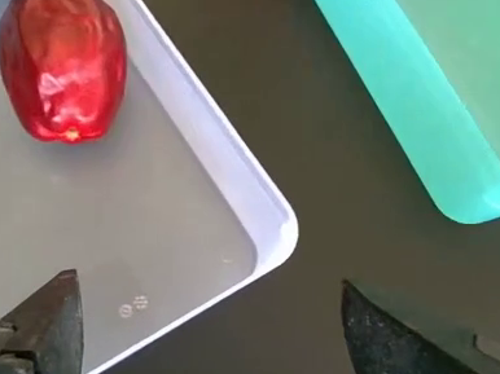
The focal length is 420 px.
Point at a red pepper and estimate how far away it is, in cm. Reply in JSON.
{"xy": [61, 43], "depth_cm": 22.2}
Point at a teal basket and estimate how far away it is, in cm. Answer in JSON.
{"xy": [485, 67], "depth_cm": 30.0}
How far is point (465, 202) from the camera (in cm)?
23.8
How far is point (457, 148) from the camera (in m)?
0.23
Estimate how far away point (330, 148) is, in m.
0.29
